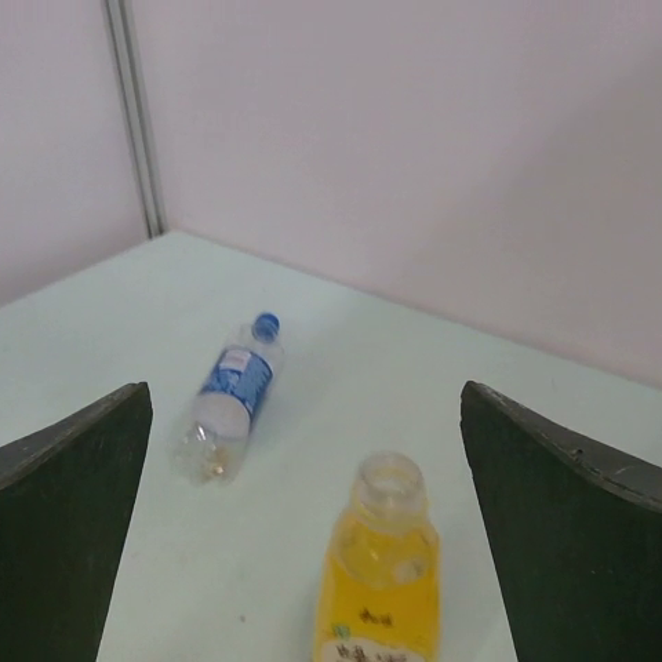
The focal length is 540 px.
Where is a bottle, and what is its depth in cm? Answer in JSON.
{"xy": [377, 614], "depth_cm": 23.0}
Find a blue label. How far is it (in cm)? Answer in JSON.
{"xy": [242, 373], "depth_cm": 53.6}
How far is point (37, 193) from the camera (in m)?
0.81
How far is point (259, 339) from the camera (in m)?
0.64
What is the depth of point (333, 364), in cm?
63.0
